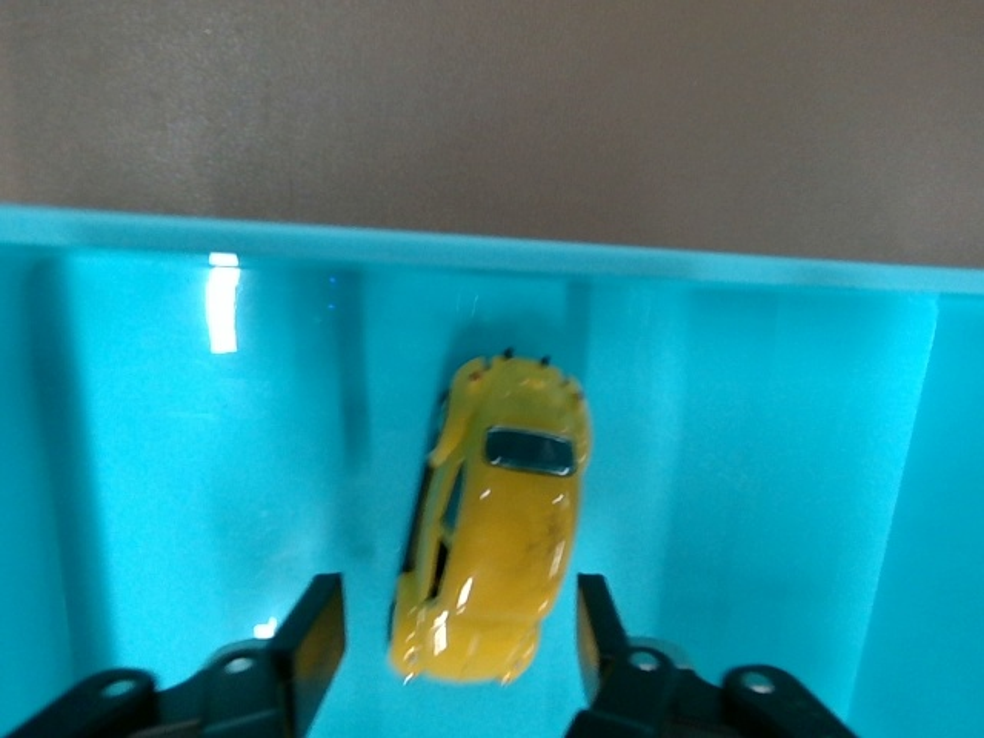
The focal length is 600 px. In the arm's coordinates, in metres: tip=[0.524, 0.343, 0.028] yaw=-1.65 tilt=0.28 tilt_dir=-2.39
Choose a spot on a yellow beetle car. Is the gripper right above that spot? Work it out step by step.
Yellow beetle car: at (495, 525)
Spot straight below the gripper: (459, 601)
Offset right in the image ≈ 0.010 m
Offset up in the image ≈ 0.024 m
Image right, in the arm's axes = (cos(yaw), sin(yaw)) = (cos(-1.65), sin(-1.65)) = (-0.079, -0.997)
Image up, in the arm's axes = (-sin(yaw), cos(yaw)) = (0.997, -0.079)
Move = offset right × image right + offset up × image up = 0.010 × (-0.079, -0.997) + 0.024 × (0.997, -0.079) = (0.023, -0.012) m
New position = tip + move = (0.524, 0.343) + (0.023, -0.012) = (0.547, 0.331) m
Length of the move = √(0.023² + (-0.012)²) = 0.026 m
Lined up (within 0.02 m)? 0.026 ≥ 0.02, so no
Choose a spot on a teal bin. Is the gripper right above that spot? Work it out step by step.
Teal bin: at (769, 463)
Spot straight below the gripper: (459, 601)
Offset right in the image ≈ 0.119 m
Offset up in the image ≈ 0.013 m
Image right, in the arm's axes = (cos(yaw), sin(yaw)) = (cos(-1.65), sin(-1.65)) = (-0.079, -0.997)
Image up, in the arm's axes = (-sin(yaw), cos(yaw)) = (0.997, -0.079)
Move = offset right × image right + offset up × image up = 0.119 × (-0.079, -0.997) + 0.013 × (0.997, -0.079) = (0.004, -0.120) m
New position = tip + move = (0.524, 0.343) + (0.004, -0.120) = (0.528, 0.223) m
Length of the move = √(0.004² + (-0.120)²) = 0.120 m
Lined up (within 0.02 m)? 0.120 ≥ 0.02, so no
